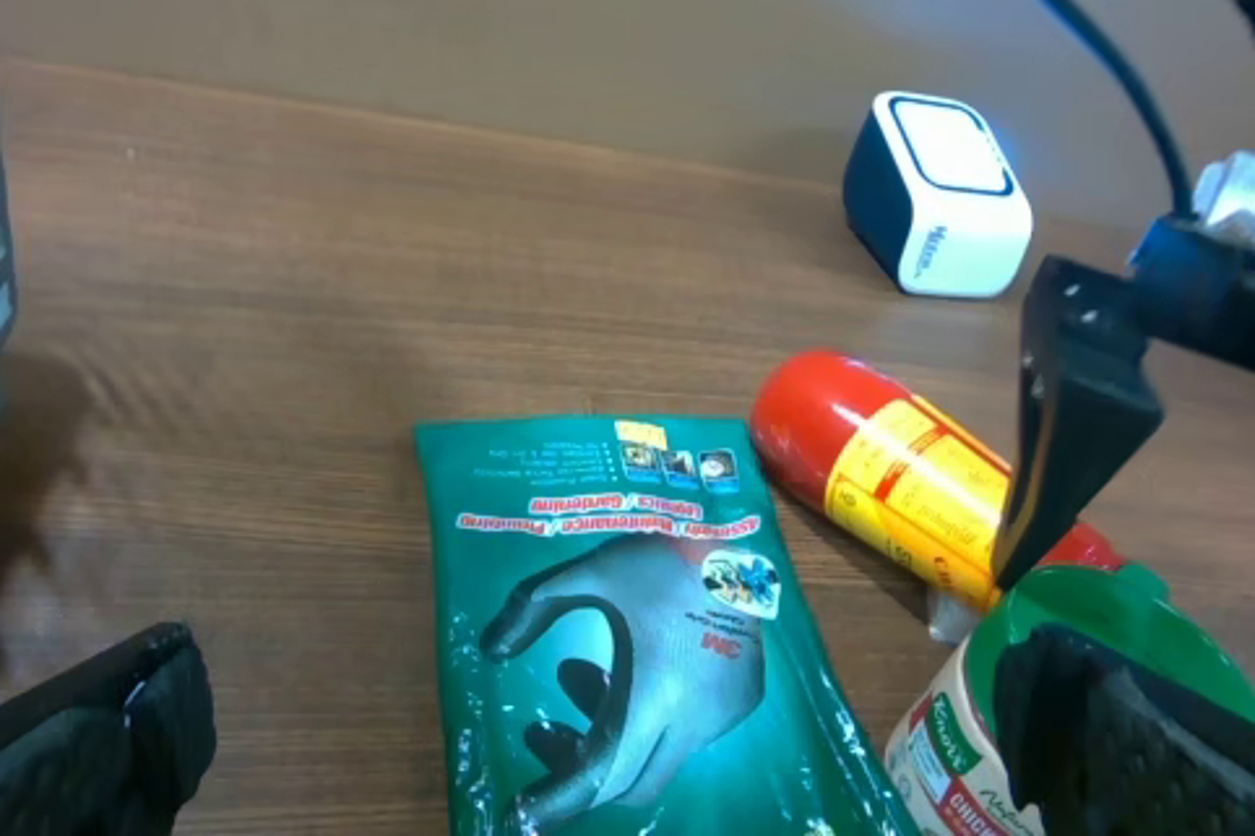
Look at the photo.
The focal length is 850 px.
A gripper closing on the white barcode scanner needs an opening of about eleven centimetres.
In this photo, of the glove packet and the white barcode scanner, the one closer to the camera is the glove packet.
